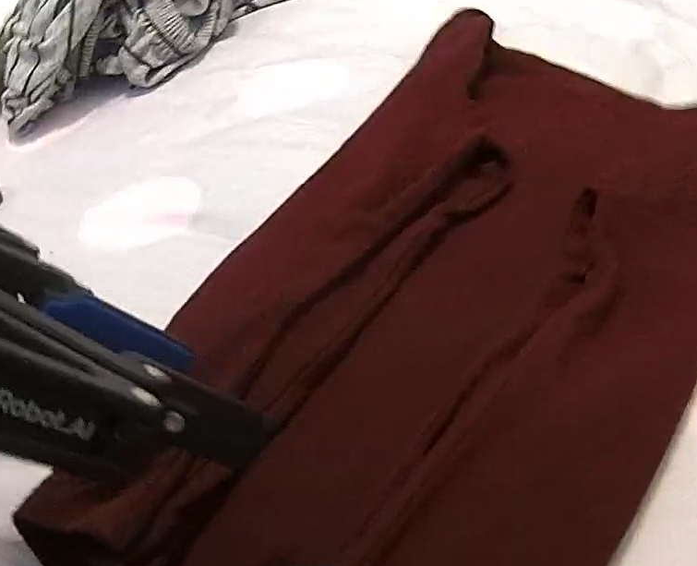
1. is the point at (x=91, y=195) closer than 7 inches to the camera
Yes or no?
no
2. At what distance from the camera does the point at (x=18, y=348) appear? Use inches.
about 4.5 inches
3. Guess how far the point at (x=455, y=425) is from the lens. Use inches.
about 10.5 inches
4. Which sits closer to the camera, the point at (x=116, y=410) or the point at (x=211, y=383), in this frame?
the point at (x=116, y=410)
